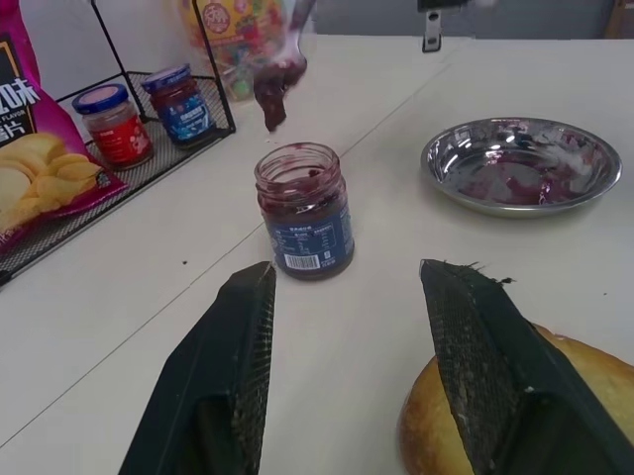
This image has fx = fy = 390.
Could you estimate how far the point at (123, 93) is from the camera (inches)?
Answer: 16.6 inches
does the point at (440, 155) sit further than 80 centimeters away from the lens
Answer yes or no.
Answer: no
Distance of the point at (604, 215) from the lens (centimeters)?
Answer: 27.2 centimeters
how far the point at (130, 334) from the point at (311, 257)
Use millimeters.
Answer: 132 millimeters
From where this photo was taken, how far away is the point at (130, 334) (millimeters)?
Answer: 261 millimeters
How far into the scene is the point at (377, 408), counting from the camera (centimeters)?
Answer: 19.5 centimeters
